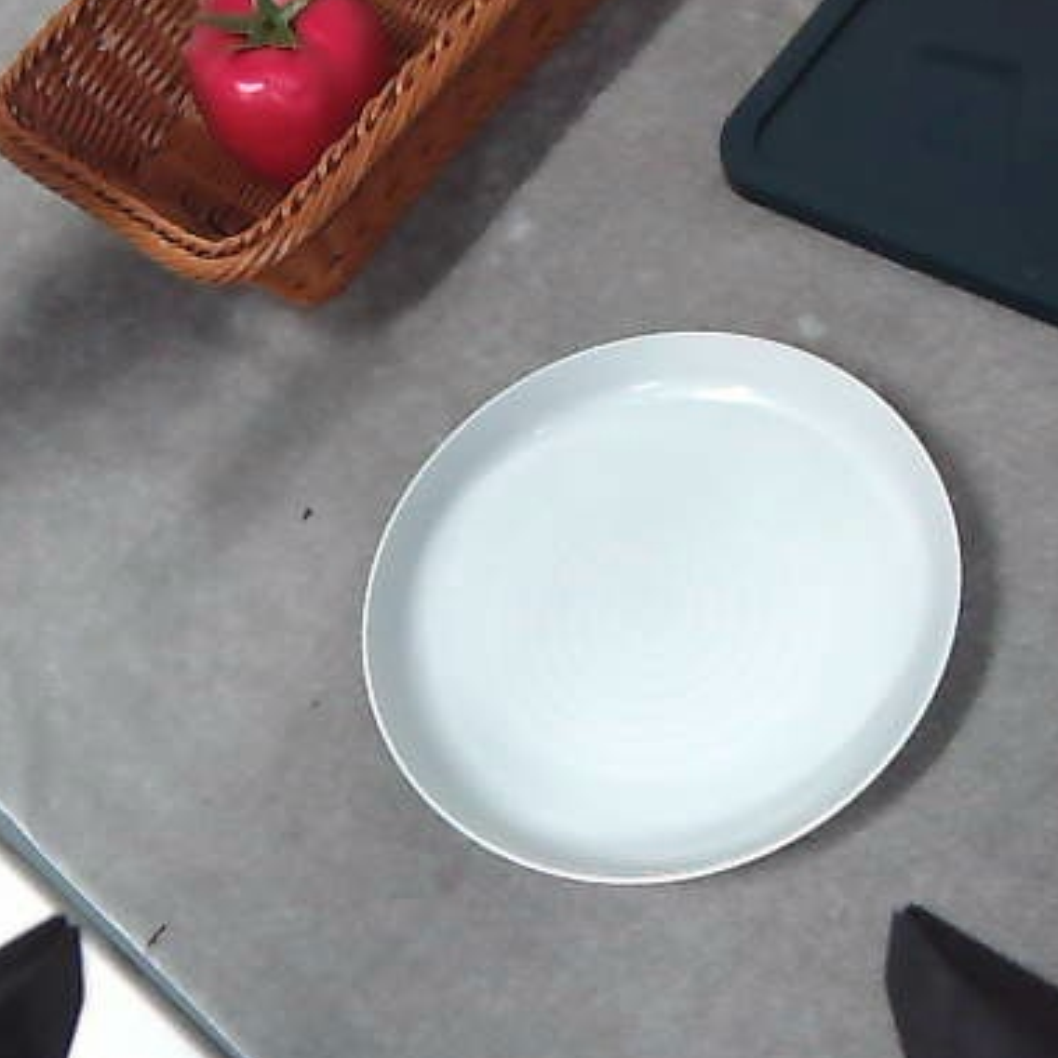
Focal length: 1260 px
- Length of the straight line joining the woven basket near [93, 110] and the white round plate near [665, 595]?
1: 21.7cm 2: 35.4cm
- 2
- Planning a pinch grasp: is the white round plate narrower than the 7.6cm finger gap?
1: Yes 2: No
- 2
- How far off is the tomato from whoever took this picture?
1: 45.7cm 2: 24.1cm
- 1
